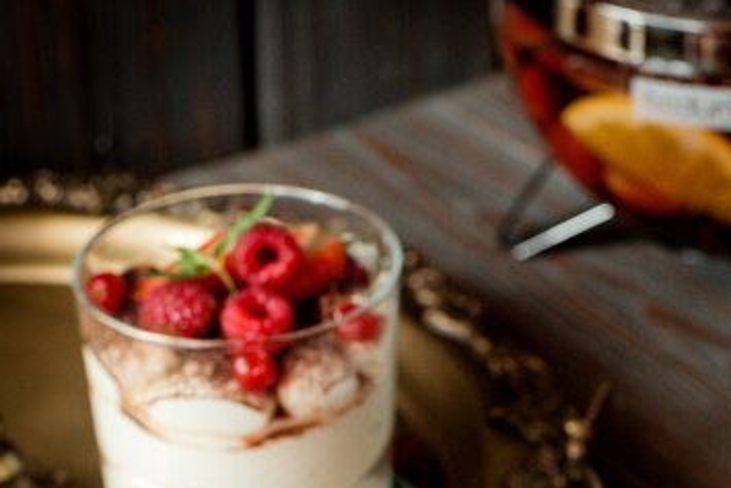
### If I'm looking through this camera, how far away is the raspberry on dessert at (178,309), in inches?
Roughly 29.2 in from the viewpoint.

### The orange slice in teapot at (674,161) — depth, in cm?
Around 86.1 cm.

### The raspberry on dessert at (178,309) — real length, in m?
It's 0.020 m long.

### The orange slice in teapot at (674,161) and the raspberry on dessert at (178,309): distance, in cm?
That's roughly 18.5 cm.

